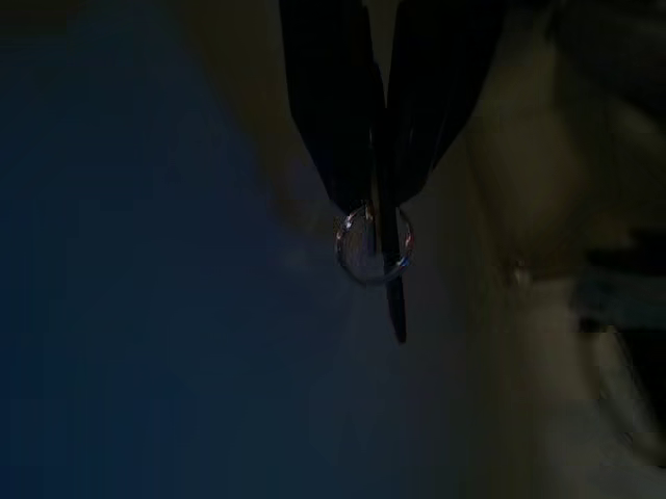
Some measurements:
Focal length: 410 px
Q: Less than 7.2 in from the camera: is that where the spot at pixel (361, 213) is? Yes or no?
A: yes
